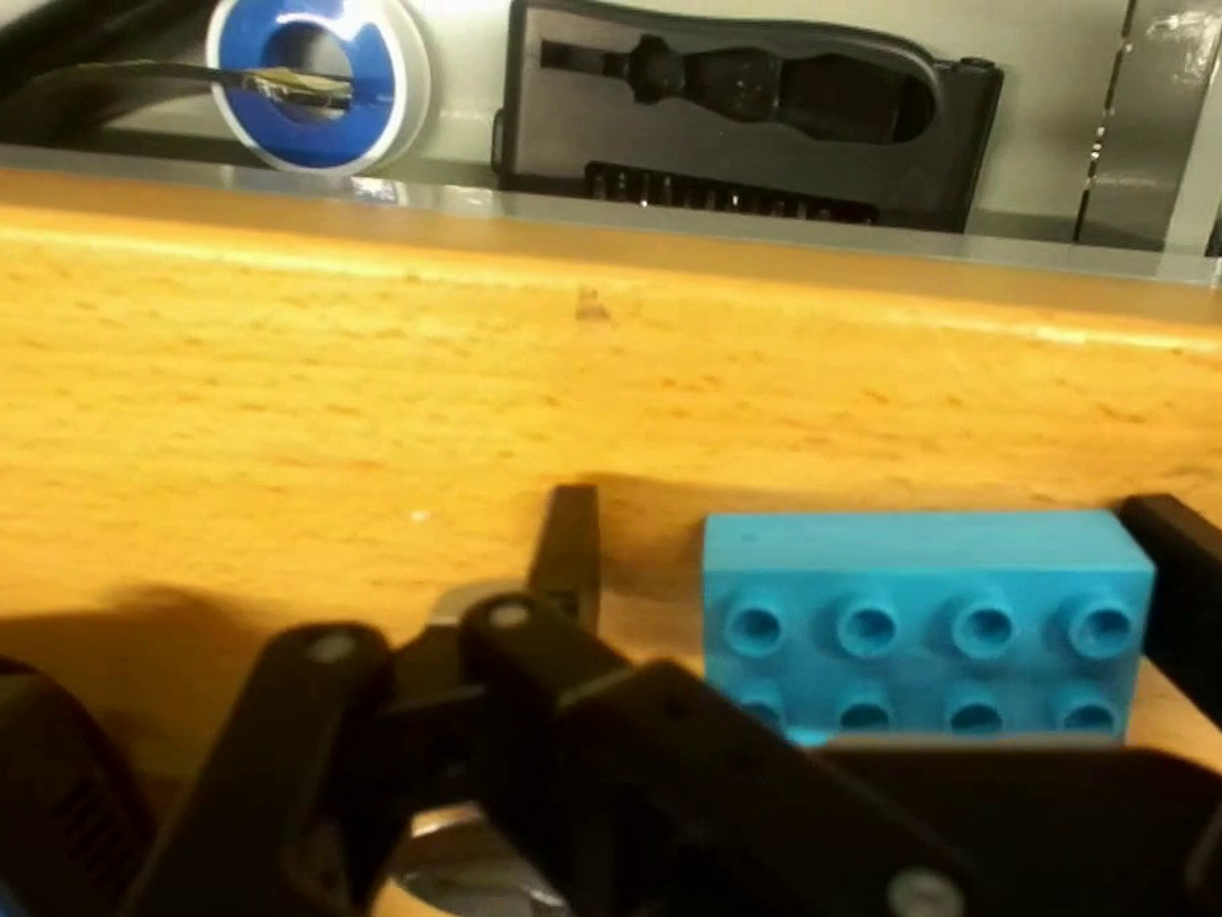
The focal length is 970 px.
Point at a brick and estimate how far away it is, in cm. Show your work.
Location: (929, 608)
Opposite edges: (703, 629), (1146, 625)
Size in pixels = sqrt((1146 - 703)^2 + (629 - 625)^2) = 443 px
Actual size: about 6.4 cm
Depth = focal length * actual size / size in pixels = 970 * 6.4 / 443 = 14.0 cm
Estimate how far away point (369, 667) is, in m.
0.10
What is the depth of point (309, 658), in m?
0.10
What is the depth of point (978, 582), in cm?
14.0
